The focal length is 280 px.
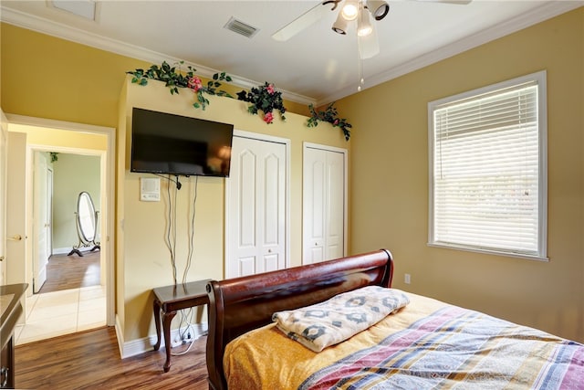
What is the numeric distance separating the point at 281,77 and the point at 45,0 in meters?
2.38

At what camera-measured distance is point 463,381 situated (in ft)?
3.50

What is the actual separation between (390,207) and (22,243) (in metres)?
4.22

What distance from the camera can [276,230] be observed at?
3363 mm

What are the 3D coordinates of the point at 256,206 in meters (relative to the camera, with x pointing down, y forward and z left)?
(0.14, 3.21, 0.40)

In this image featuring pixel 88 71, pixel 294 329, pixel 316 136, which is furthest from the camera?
pixel 316 136

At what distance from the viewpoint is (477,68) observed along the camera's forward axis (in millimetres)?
2789

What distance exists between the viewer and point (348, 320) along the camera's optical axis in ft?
4.69

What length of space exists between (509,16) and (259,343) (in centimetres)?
331

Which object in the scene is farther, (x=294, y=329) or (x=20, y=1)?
(x=20, y=1)

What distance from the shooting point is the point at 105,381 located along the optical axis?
2.09 meters

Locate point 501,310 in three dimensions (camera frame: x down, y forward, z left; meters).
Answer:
(1.08, 2.62, -1.97)

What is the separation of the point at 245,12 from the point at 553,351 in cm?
305

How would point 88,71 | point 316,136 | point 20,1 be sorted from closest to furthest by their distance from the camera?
point 20,1 → point 88,71 → point 316,136

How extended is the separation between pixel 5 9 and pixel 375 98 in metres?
3.82

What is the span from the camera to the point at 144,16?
98.3 inches

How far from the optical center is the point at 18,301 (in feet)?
4.06

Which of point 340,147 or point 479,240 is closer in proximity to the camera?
point 479,240

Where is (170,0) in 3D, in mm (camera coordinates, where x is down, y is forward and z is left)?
(-1605, 2305, 1006)

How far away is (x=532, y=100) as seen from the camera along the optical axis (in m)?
2.47

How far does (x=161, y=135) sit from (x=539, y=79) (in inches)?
131

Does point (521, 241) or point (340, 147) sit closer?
point (521, 241)

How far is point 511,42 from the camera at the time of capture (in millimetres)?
2578
